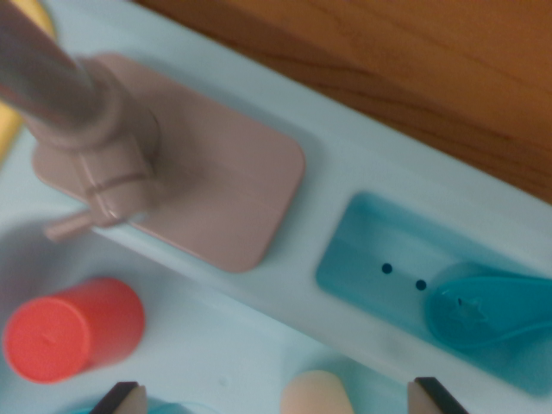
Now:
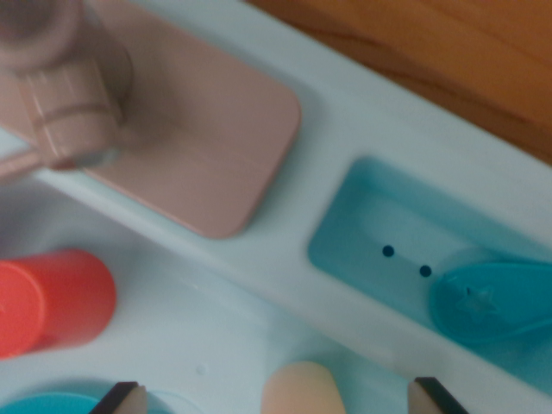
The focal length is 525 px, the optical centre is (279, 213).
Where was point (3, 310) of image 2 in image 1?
[52, 339]
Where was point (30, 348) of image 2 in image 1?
[77, 371]
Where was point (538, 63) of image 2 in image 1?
[519, 84]
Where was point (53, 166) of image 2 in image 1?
[104, 225]
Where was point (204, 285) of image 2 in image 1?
[223, 304]
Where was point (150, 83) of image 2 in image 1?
[175, 141]
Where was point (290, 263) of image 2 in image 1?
[300, 288]
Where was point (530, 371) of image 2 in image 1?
[517, 372]
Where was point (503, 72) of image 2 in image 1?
[486, 95]
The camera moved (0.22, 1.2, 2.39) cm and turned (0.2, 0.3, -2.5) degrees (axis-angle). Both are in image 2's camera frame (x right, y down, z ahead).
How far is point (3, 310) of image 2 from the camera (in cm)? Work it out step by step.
In image 1: (52, 339)
Lens distortion: small
Without the rotation = (52, 339) rotated by (-0.2, -0.3, 2.5) degrees = (43, 331)
Shift in x = 43 - 3 = 40 px
Pixels from centre = 43 - 279 = -236 px
Depth = (focal length · move right - pixels from centre · move ahead) / shift = (525 · 0.22 - (-236) · 2.39) / 40 = (115.5 - (-564.04)) / 40 = 679.54 / 40 = 17.0 cm
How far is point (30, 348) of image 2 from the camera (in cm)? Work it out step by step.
In image 1: (77, 371)
Lens distortion: small
Without the rotation = (77, 371) rotated by (-0.2, -0.3, 2.5) degrees = (67, 364)
Shift in x = 67 - 30 = 37 px
Pixels from centre = 67 - 279 = -212 px
Depth = (focal length · move right - pixels from centre · move ahead) / shift = (525 · 0.22 - (-212) · 2.39) / 37 = (115.5 - (-506.68)) / 37 = 622.18 / 37 = 16.8 cm
